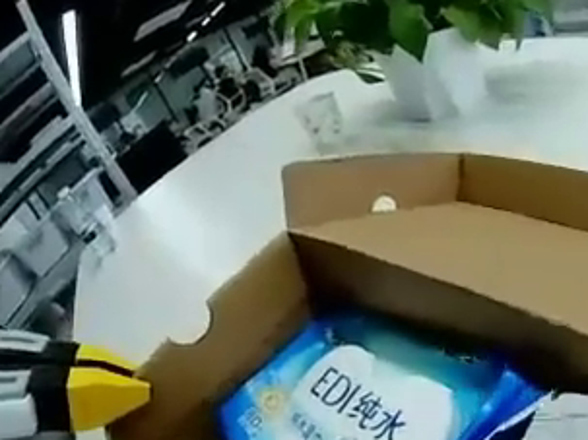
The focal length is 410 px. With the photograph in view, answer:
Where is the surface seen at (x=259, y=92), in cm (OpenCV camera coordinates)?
(-53.9, -175.6, 544.3)

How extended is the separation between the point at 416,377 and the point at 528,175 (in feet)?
0.58

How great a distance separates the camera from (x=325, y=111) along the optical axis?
64.4cm

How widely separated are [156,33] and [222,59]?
113.4cm

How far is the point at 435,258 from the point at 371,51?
43.7 centimetres

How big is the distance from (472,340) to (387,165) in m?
0.16

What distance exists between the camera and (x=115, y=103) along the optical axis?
5.67 meters

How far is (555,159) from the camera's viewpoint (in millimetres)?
334

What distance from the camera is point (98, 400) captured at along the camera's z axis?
6.94 inches

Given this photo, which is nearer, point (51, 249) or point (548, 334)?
point (548, 334)

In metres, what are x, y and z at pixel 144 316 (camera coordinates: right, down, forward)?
(-0.197, 0.112, 0.500)

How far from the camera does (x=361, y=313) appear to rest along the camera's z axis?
7.97 inches

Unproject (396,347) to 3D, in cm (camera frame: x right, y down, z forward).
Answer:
(4.4, 5.6, 16.8)

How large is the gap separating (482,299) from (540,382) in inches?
1.40

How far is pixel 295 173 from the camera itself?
24.2 cm

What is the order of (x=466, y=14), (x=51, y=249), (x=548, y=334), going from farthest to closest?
(x=51, y=249)
(x=466, y=14)
(x=548, y=334)

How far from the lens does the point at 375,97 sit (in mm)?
855

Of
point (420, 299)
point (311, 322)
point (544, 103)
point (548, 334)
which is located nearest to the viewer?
point (548, 334)

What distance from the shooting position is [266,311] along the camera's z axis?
23.2 centimetres

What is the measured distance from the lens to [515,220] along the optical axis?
0.24 m

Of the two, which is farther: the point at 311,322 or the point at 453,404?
the point at 311,322

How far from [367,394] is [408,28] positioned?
0.39 m
